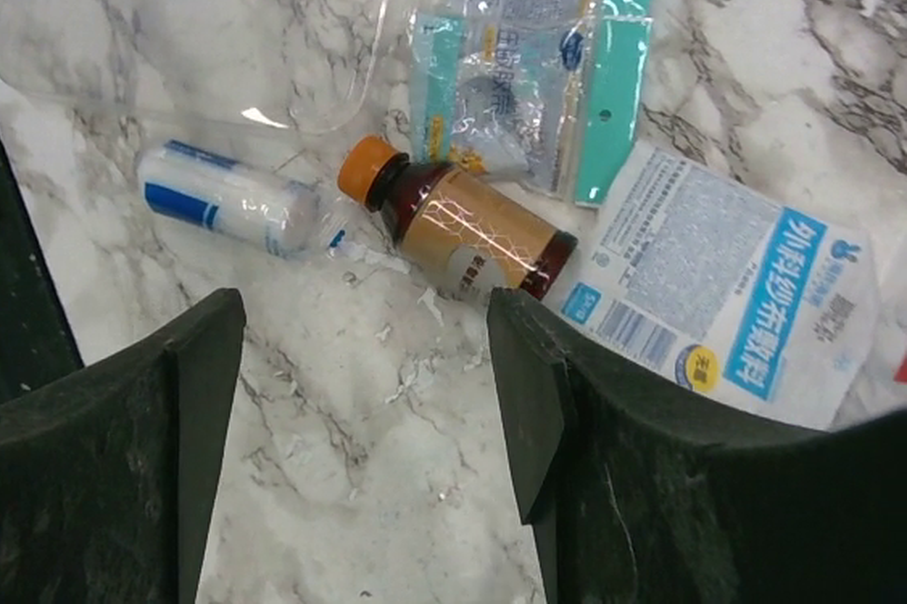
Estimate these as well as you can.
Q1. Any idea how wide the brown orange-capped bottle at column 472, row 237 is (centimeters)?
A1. It's about 4.1 cm across.

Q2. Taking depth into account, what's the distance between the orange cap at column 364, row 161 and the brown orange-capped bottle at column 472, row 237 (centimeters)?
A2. Around 5.7 cm.

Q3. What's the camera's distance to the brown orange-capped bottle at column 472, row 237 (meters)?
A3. It's roughly 0.242 m from the lens.

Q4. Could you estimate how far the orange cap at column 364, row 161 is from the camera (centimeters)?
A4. Somewhere near 26.4 cm.

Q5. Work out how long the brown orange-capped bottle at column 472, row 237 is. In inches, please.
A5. It comes to about 3.8 in.

